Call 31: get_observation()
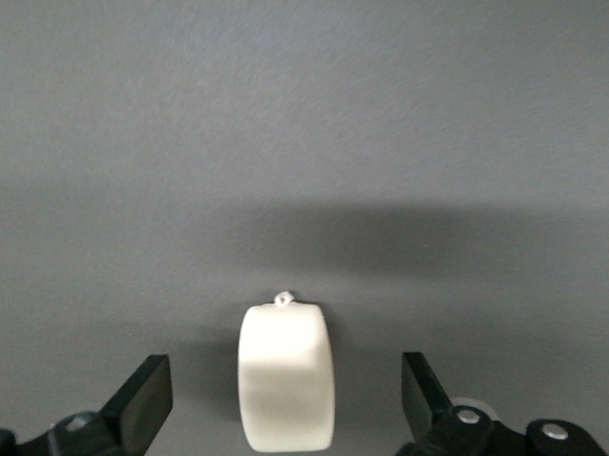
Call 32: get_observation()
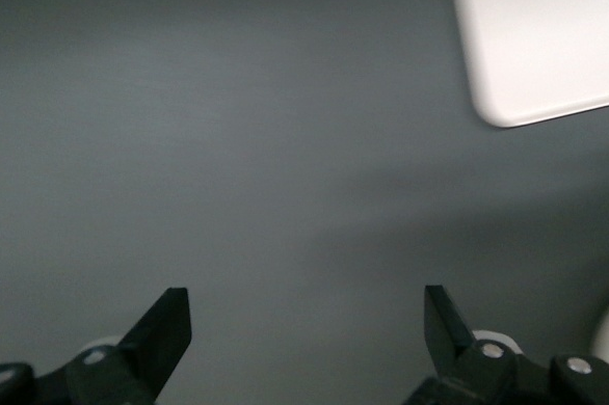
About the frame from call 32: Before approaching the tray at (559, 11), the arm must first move 9.5 inches right and 7.6 inches up.
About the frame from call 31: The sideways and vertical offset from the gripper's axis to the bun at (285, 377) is 0.0 inches left and 0.2 inches up.
